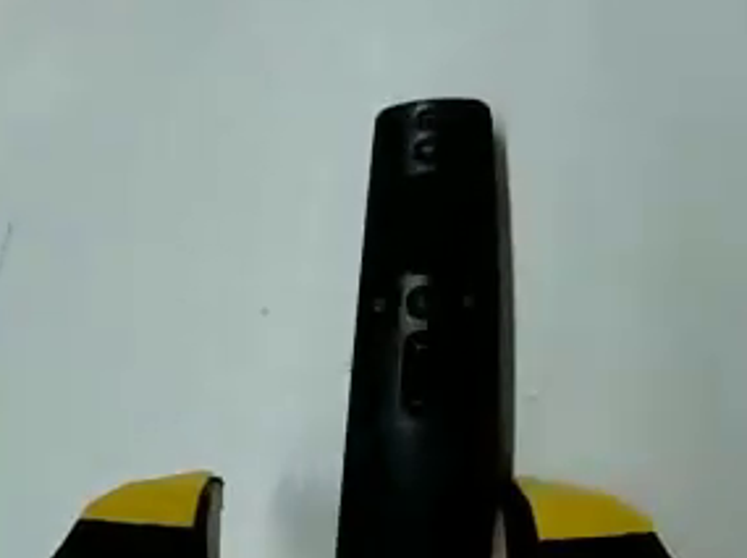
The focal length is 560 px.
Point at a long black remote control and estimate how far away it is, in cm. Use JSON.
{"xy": [428, 446], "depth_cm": 12.1}
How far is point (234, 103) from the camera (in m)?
0.21
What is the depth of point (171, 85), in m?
0.23
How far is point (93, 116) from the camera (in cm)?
24.3
